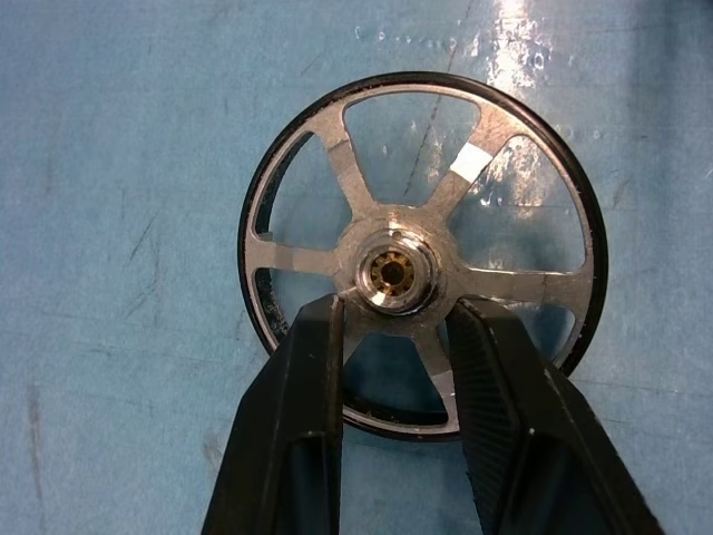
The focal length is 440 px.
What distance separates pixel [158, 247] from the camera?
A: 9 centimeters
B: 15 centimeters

B

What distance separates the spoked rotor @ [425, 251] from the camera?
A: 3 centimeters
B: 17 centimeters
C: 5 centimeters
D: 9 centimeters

D

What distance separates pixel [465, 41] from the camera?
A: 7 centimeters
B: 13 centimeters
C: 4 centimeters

B

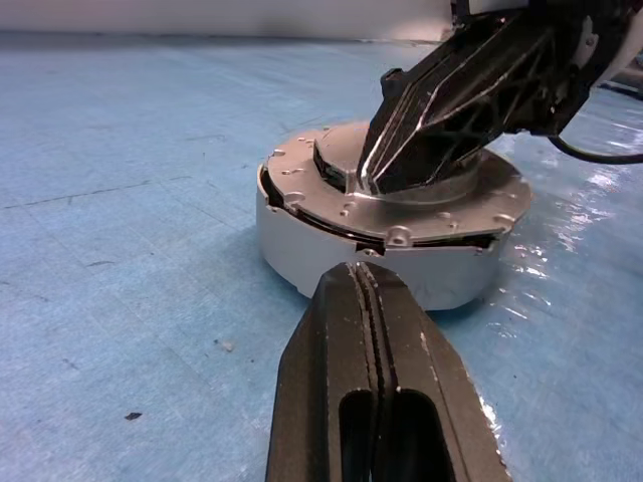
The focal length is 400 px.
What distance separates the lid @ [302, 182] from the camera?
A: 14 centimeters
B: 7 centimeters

A

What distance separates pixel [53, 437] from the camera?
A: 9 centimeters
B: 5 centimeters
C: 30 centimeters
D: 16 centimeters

A

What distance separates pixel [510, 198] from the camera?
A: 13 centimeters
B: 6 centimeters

A

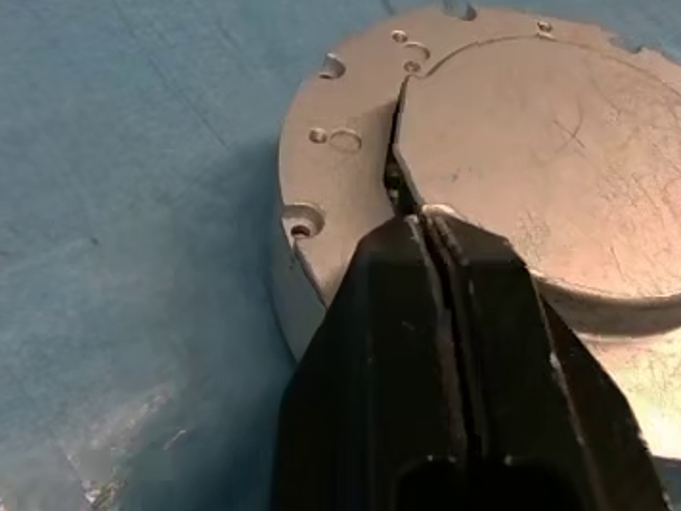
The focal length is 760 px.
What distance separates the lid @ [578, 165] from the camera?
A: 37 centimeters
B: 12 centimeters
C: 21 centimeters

B

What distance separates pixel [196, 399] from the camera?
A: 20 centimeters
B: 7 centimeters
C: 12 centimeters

C

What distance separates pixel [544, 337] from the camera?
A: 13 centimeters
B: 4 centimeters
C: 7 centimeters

C

